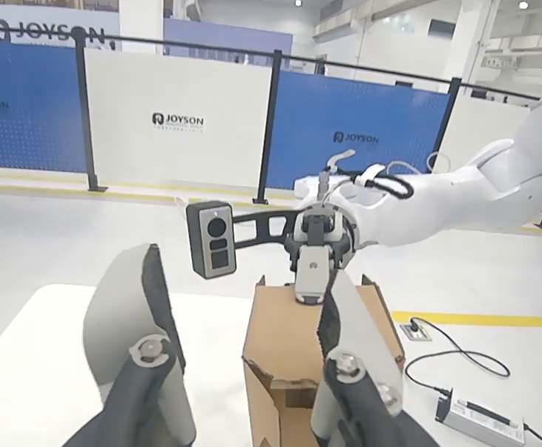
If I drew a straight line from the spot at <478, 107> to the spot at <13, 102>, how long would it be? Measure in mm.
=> approx. 3683 mm
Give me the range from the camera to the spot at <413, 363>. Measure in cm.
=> approx. 146.8 cm
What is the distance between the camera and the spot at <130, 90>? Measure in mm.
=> approx. 2721 mm
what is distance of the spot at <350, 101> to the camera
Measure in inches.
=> approx. 116.9 in
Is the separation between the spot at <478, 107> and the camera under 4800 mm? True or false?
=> true
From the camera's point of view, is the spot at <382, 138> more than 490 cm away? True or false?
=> false
